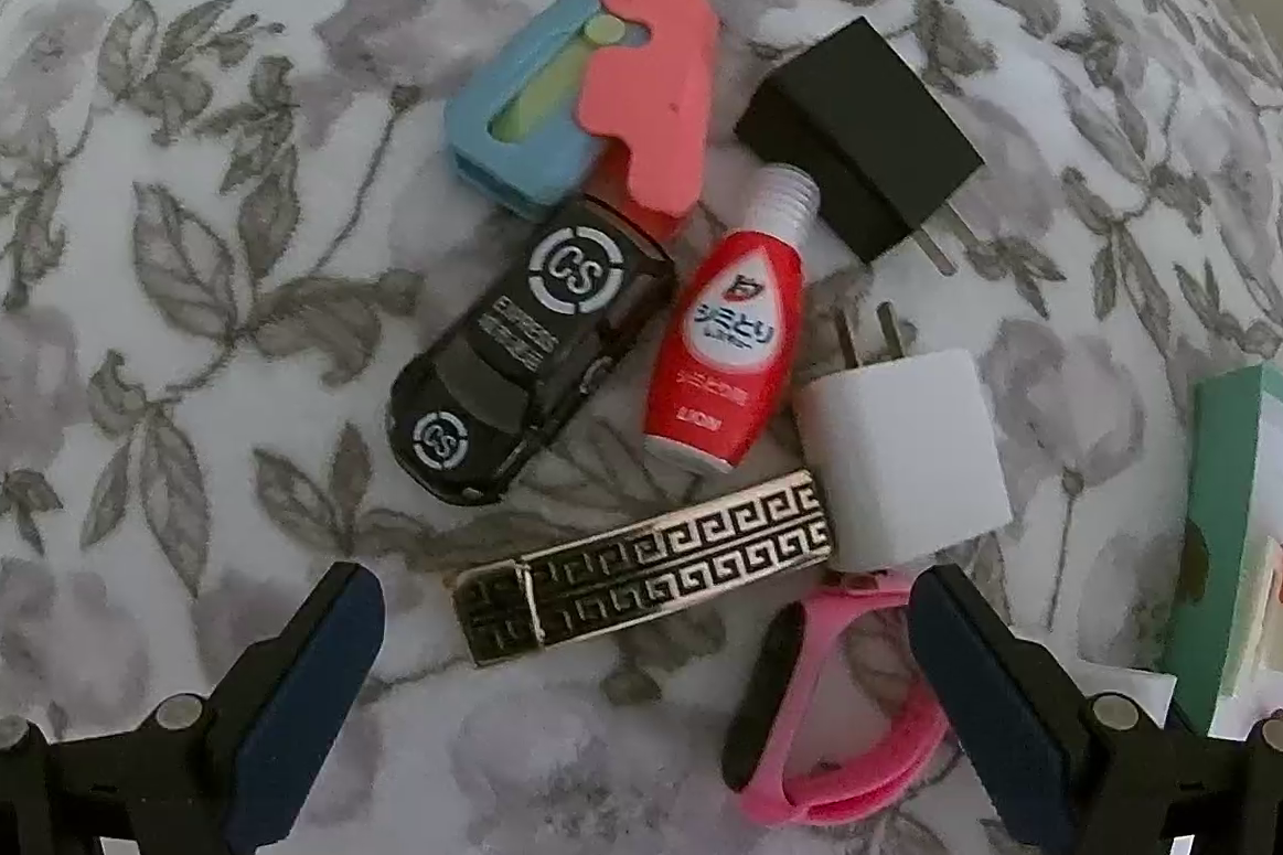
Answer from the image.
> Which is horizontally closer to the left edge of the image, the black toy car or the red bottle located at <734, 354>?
the black toy car
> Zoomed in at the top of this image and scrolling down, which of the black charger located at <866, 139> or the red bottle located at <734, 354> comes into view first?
the black charger
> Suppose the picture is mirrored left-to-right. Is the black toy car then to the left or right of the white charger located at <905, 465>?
right
